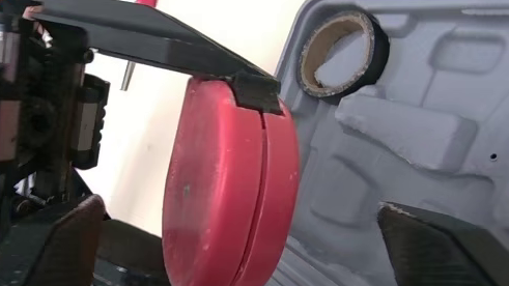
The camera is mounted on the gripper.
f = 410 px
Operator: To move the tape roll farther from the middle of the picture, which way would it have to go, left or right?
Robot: Right.
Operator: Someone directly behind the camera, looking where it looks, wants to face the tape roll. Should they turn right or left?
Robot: Right.
